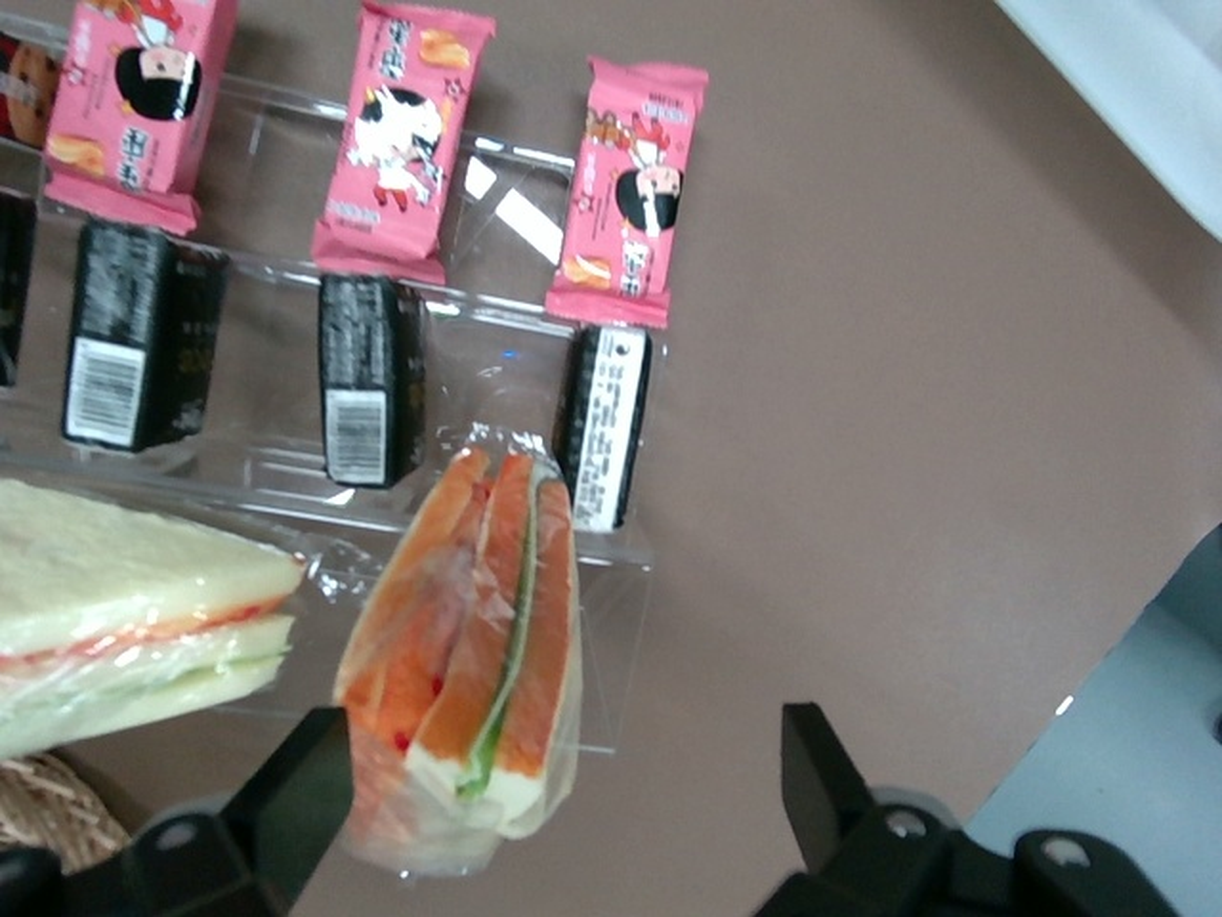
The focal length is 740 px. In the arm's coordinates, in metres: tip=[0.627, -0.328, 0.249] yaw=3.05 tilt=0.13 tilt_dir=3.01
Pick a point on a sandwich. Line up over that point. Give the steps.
Sandwich: at (478, 648)
Going straight down, the gripper lands at: (569, 680)
Error right in the image ~ -0.022 m
Error up in the image ~ 0.006 m
Image right, in the arm's axes = (cos(yaw), sin(yaw)) = (cos(3.05), sin(3.05)) = (-0.996, 0.091)
Image up, in the arm's axes = (-sin(yaw), cos(yaw)) = (-0.091, -0.996)
Move = error right * image right + error up * image up = -0.022 * (-0.996, 0.091) + 0.006 * (-0.091, -0.996) = (0.021, -0.008) m
New position = tip + move = (0.627, -0.328) + (0.021, -0.008) = (0.648, -0.336) m
Distance to move = sqrt(0.021**2 + (-0.008)**2) = 0.022 m
Lined up before moving (within 0.02 m)? 0.022 >= 0.02, so no
